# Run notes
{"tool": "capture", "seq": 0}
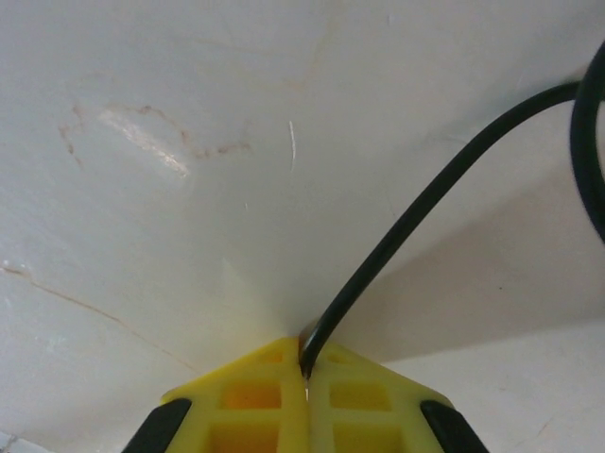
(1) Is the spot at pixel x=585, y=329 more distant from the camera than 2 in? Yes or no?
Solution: yes
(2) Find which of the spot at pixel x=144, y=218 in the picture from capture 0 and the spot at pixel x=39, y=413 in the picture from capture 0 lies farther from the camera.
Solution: the spot at pixel x=39, y=413 in the picture from capture 0
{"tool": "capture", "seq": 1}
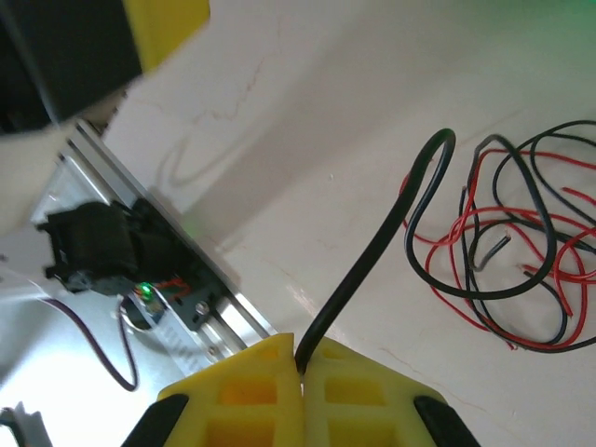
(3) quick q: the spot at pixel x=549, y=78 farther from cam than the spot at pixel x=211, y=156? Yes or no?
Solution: no
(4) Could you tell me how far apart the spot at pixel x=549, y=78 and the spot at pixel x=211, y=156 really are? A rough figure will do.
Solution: around 14 in
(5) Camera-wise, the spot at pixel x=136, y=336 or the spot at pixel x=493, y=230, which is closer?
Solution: the spot at pixel x=493, y=230
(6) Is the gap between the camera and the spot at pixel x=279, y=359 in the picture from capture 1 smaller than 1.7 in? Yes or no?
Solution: no
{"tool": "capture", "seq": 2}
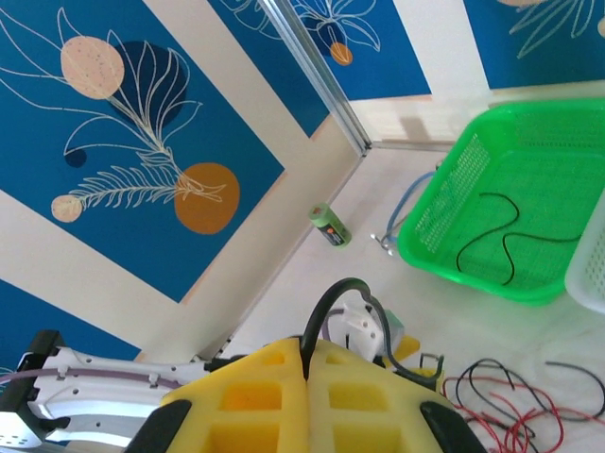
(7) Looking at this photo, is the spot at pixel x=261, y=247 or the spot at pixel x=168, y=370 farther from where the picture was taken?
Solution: the spot at pixel x=261, y=247
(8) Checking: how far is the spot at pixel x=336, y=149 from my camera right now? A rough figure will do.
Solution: around 41 in
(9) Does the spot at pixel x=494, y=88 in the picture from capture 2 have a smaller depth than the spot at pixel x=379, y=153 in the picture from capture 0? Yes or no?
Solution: no
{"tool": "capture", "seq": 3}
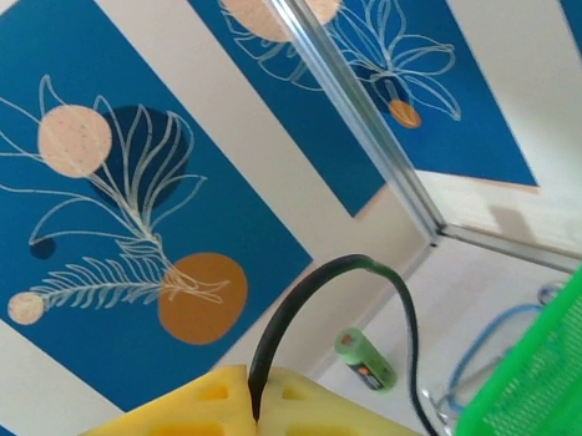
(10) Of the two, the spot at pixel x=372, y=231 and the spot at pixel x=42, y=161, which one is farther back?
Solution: the spot at pixel x=372, y=231
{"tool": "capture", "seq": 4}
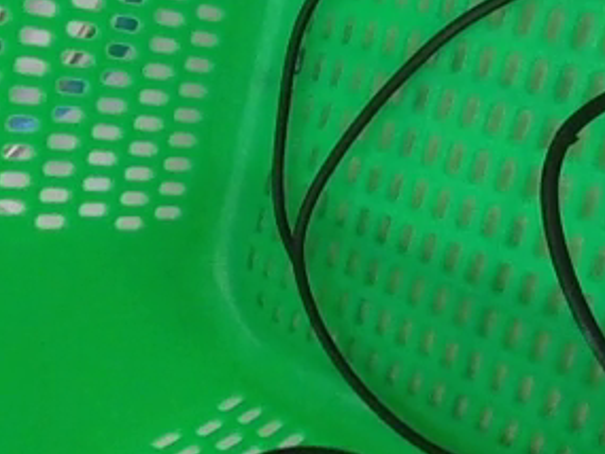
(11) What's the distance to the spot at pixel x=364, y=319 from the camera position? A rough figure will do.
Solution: around 9 in
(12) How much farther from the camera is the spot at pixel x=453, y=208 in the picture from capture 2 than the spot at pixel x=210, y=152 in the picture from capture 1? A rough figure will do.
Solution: 9 in
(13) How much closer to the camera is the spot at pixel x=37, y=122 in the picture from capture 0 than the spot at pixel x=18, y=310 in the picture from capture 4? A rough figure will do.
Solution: 5 in
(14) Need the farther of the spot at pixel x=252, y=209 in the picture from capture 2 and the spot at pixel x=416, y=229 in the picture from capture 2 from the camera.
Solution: the spot at pixel x=252, y=209 in the picture from capture 2
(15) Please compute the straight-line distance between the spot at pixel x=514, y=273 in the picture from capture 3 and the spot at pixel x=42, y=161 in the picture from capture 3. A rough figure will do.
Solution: around 29 in
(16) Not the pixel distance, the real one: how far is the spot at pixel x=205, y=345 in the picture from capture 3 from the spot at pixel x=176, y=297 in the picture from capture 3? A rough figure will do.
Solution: around 4 in
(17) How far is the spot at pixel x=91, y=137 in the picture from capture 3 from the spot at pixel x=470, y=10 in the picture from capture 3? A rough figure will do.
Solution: around 20 in
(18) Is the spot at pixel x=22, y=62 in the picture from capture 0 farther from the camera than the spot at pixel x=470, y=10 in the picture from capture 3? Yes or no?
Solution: no
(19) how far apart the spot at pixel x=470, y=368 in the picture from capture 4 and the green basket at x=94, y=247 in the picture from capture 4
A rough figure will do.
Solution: around 4 in
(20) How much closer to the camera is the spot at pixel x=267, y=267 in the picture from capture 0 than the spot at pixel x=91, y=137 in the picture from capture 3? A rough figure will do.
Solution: 24 in
